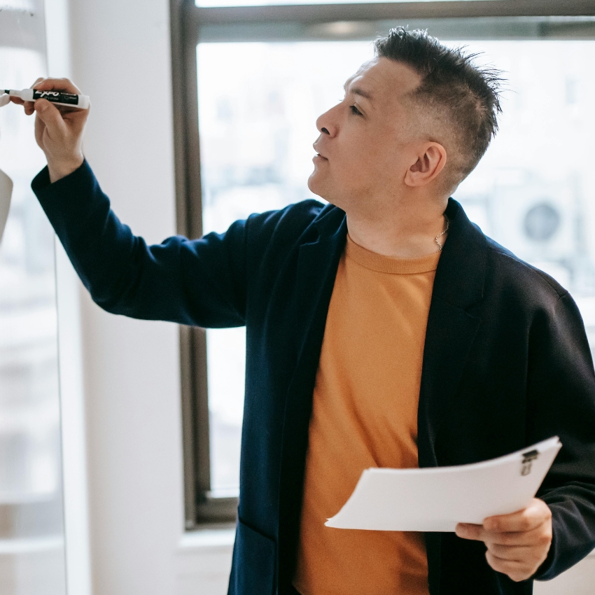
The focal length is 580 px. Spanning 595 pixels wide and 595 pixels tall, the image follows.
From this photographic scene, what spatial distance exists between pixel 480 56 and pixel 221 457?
1.35 m

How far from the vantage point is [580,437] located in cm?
93

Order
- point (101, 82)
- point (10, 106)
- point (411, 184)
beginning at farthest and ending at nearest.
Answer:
point (101, 82) → point (411, 184) → point (10, 106)

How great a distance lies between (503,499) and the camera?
2.28 ft

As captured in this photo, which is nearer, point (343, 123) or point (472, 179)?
point (343, 123)

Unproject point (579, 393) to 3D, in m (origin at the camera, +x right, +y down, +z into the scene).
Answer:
(0.45, 0.15, 0.92)

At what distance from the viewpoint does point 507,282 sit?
98cm

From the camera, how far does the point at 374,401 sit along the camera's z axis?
96 centimetres

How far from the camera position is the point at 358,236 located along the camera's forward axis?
41.8 inches

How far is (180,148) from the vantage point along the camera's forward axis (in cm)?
167

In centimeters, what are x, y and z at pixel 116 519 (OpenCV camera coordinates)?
(-52, 64, 166)

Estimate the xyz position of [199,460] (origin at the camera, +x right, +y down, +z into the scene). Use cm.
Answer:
(-31, 51, 180)

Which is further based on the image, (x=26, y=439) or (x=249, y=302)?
(x=249, y=302)

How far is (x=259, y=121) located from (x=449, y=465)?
1192 mm

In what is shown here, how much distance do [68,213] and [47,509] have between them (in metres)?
0.56

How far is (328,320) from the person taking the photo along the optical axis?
1017mm

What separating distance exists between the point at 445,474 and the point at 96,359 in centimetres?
123

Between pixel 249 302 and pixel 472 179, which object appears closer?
pixel 249 302

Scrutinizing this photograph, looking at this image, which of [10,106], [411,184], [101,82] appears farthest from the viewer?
[101,82]

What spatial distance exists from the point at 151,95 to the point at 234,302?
0.76 meters

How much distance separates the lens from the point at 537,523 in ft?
2.48

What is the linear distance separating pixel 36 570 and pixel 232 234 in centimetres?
67

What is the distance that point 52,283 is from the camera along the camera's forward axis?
1213 millimetres
